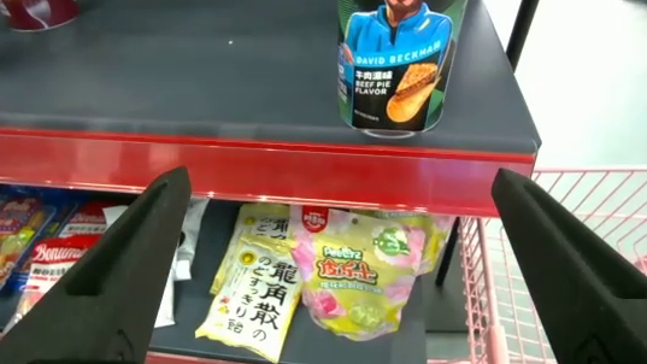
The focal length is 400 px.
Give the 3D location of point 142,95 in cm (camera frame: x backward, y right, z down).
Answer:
(-27.3, -12.6, -6.0)

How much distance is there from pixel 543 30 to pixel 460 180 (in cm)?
266.7

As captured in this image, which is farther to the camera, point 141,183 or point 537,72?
point 537,72

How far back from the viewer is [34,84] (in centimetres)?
29.0

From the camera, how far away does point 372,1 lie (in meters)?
0.185

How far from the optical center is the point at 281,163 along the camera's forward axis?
24.0 centimetres

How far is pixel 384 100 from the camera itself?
216 millimetres

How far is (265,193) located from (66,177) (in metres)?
0.138

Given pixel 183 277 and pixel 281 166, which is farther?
pixel 183 277

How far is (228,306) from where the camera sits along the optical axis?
0.579 m

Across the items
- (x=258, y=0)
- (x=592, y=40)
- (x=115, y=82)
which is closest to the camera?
(x=115, y=82)

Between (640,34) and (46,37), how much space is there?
301.9cm

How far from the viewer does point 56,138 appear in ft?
0.823

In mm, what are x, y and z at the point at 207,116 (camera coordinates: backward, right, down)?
(-250, -73, -41)

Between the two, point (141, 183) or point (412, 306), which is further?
point (412, 306)

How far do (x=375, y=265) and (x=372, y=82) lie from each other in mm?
308

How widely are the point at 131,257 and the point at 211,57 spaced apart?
0.261 metres

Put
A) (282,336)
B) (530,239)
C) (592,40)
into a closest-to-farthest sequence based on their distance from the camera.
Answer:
1. (530,239)
2. (282,336)
3. (592,40)

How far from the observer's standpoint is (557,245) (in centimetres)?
9.5

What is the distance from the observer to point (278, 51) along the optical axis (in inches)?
12.58

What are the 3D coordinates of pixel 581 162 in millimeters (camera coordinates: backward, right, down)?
(-1711, 1085, -82)

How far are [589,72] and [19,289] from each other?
255.7cm

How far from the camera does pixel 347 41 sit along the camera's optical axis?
20.9cm
